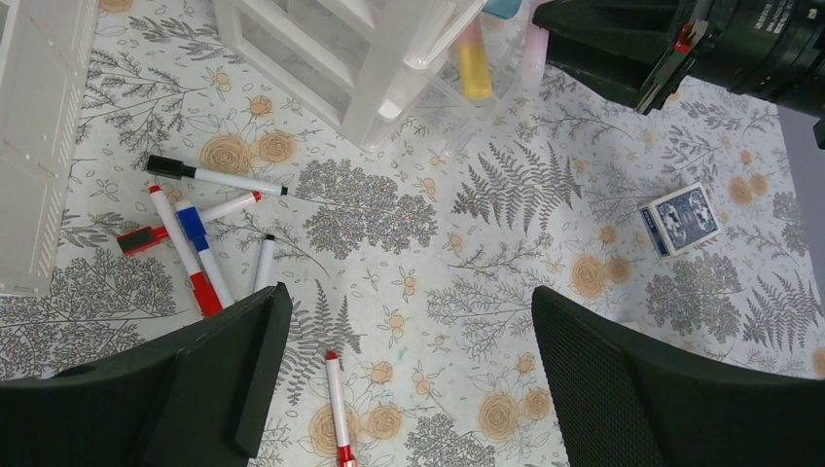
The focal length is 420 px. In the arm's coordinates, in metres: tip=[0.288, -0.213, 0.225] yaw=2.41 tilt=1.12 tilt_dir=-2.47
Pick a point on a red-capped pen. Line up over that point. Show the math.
Red-capped pen: at (334, 374)
Going straight down, the gripper lands at: (325, 314)
Gap right in the picture ≈ 0.007 m
Gap up in the picture ≈ -0.047 m
Picture right, in the arm's axes = (cos(yaw), sin(yaw)) = (cos(2.41), sin(2.41)) = (-0.744, 0.668)
Picture up, in the arm's axes = (-sin(yaw), cos(yaw)) = (-0.668, -0.744)
Move = gap right * picture right + gap up * picture up = 0.007 * (-0.744, 0.668) + (-0.047) * (-0.668, -0.744) = (0.026, 0.040) m
Goal = tip + move = (0.288, -0.213) + (0.026, 0.040) = (0.314, -0.173) m
Length of the move = sqrt(0.026^2 + 0.040^2) = 0.048 m
Lined up to begin with (within 0.02 m)? 0.048 >= 0.02, so no
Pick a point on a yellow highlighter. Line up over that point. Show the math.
Yellow highlighter: at (477, 85)
Going straight down, the gripper lands at: (325, 314)
Gap right in the picture ≈ 0.093 m
Gap up in the picture ≈ 0.171 m
Picture right, in the arm's axes = (cos(yaw), sin(yaw)) = (cos(2.41), sin(2.41)) = (-0.744, 0.668)
Picture up, in the arm's axes = (-sin(yaw), cos(yaw)) = (-0.668, -0.744)
Move = gap right * picture right + gap up * picture up = 0.093 * (-0.744, 0.668) + 0.171 * (-0.668, -0.744) = (-0.183, -0.065) m
Goal = tip + move = (0.288, -0.213) + (-0.183, -0.065) = (0.105, -0.278) m
Length of the move = sqrt((-0.183)^2 + (-0.065)^2) = 0.194 m
Lined up to begin with (within 0.02 m)? 0.194 >= 0.02, so no
